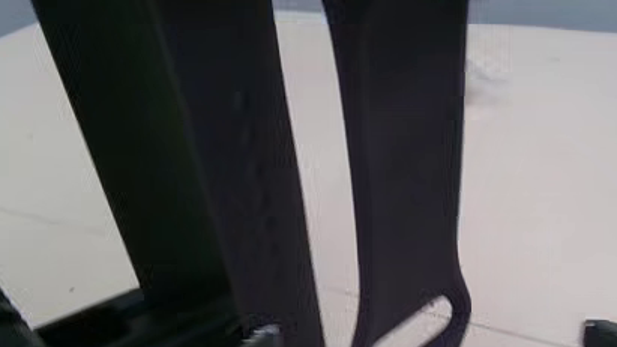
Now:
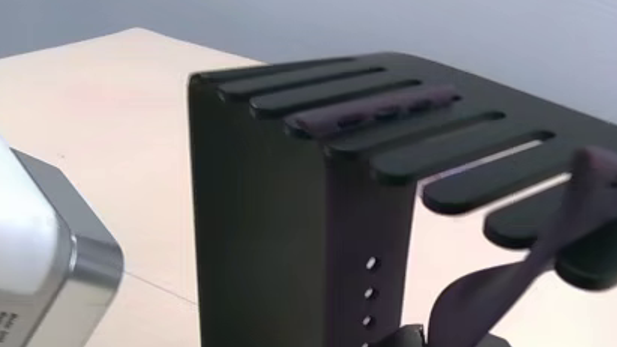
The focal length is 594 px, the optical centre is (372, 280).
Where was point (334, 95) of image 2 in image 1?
out of view
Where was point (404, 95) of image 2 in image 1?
out of view
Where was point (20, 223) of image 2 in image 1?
out of view
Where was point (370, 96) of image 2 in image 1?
out of view
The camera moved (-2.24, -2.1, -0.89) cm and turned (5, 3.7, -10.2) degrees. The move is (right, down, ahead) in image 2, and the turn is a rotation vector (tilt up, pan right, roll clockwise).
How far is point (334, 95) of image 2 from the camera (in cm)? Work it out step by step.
In image 1: out of view, so can't triangulate
Depth by eye ≈ 9.3 cm
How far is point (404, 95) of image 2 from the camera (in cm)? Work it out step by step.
In image 1: out of view, so can't triangulate
Depth by eye ≈ 9.3 cm
